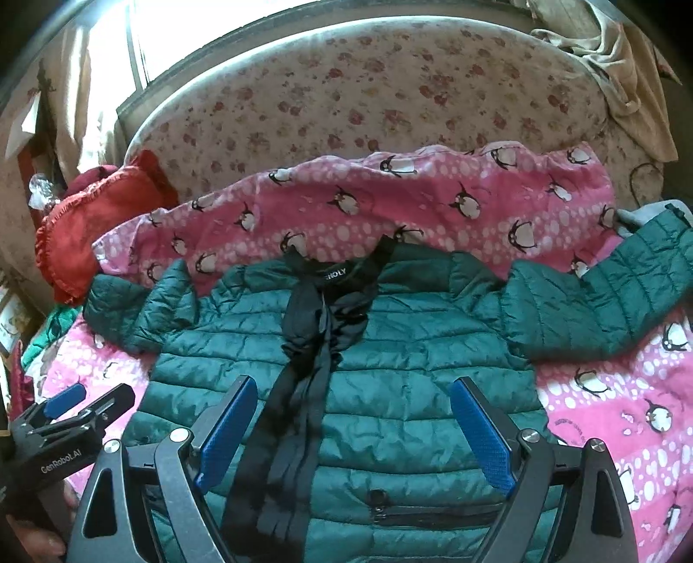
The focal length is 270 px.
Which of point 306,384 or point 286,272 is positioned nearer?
point 306,384

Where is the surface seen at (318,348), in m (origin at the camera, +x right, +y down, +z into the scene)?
(-0.031, 0.043, 0.277)

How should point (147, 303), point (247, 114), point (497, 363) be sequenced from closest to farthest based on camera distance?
1. point (497, 363)
2. point (147, 303)
3. point (247, 114)

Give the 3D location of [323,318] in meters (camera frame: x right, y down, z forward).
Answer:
(-0.031, 0.013, 0.325)

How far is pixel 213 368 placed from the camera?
0.27 metres

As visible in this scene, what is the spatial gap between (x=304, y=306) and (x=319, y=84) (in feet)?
1.31

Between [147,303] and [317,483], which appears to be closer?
[317,483]

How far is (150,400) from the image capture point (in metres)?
0.24

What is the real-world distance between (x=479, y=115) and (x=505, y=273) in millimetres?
281

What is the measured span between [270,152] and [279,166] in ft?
0.12

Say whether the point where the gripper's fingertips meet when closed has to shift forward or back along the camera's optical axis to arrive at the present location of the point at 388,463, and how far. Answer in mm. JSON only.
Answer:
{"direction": "forward", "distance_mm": 44}

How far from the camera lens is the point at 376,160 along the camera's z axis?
1.172ft

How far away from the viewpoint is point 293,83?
1.182ft

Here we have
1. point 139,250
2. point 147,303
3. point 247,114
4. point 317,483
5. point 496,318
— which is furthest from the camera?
point 139,250

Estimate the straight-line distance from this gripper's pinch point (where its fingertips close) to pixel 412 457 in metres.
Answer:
0.10

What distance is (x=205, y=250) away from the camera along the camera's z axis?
0.47 m

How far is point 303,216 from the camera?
420 millimetres

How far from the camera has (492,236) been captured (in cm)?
36.0

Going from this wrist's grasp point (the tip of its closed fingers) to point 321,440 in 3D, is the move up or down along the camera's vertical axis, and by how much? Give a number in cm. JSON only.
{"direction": "down", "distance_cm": 7.1}

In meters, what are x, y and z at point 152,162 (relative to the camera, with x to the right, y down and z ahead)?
(-0.496, -0.364, 0.463)

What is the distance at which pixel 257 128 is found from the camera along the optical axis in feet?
1.33

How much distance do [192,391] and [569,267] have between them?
1.833ft

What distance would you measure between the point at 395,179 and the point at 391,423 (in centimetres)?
31.5

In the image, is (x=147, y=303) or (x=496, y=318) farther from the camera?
(x=147, y=303)

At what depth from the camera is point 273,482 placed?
0.17 meters

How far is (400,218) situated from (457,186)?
0.340ft

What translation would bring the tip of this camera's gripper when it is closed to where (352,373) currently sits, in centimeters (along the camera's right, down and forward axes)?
(0.2, 2.5, 11.5)
